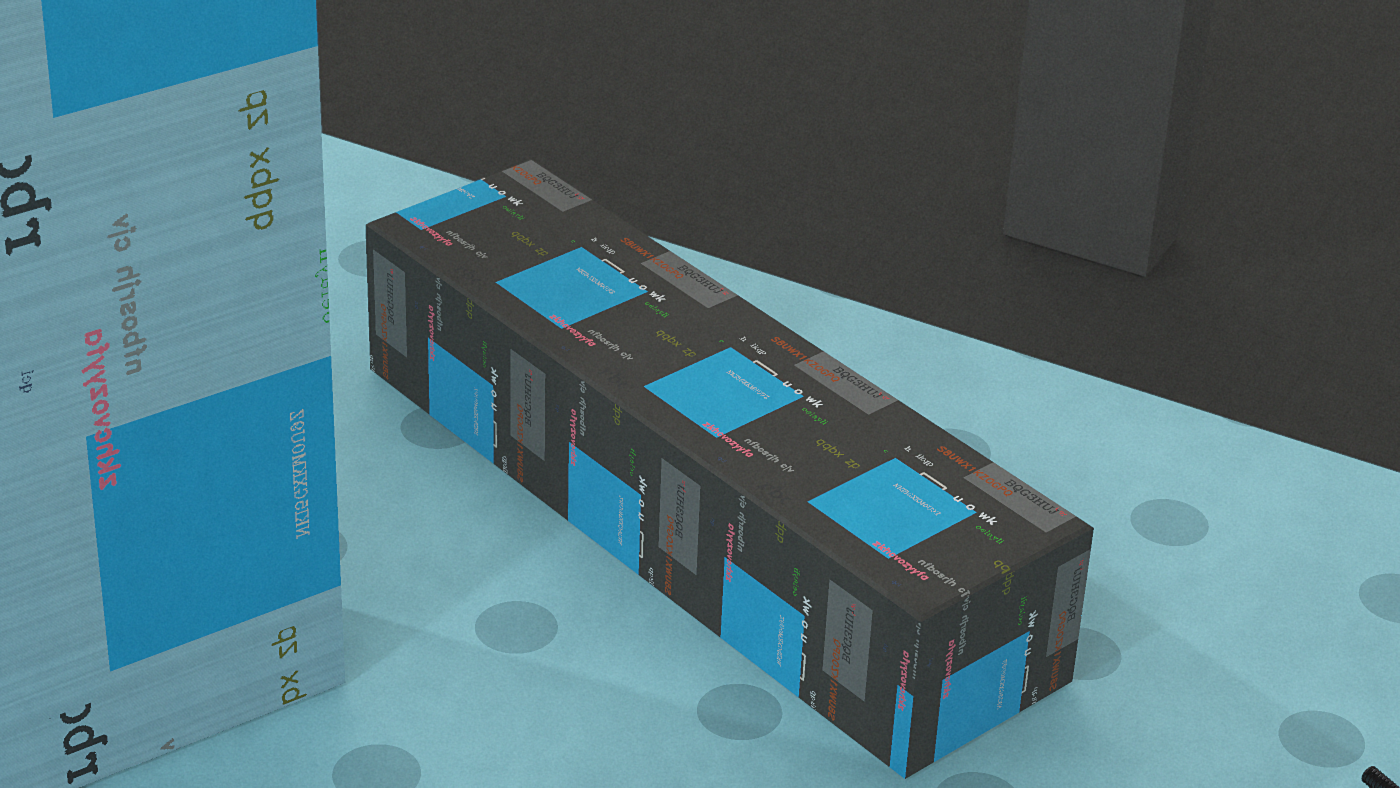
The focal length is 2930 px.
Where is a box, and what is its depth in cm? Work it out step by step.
Pixel: (731, 463)
Edges: (630, 568), (805, 339)
Size in the image = √((805 − 630)² + (568 − 339)²) = 288 px
Physical size ≈ 6.1 cm
Depth = focal length × physical size ÷ size in the image = 2930 × 6.1 ÷ 288 = 62.1 cm
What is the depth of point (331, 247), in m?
0.718
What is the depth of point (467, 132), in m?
2.529
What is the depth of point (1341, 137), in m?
2.577
